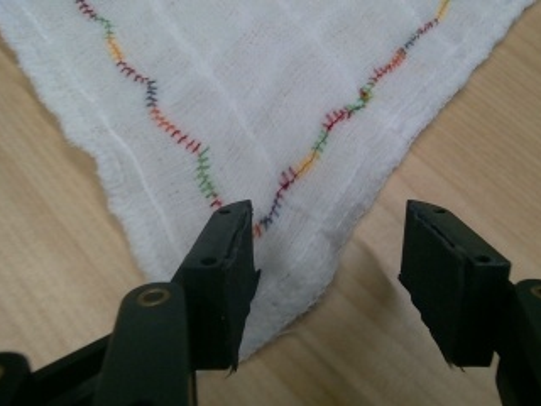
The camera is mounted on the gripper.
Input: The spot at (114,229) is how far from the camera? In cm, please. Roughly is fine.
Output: 11cm.
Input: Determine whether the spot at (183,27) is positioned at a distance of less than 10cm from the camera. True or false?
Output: False.
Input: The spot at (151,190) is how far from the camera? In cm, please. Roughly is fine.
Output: 10cm.
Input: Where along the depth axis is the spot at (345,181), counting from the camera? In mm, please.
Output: 111mm.
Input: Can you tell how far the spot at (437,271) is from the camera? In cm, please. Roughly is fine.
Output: 7cm.
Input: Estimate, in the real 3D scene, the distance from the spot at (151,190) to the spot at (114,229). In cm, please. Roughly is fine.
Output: 2cm.
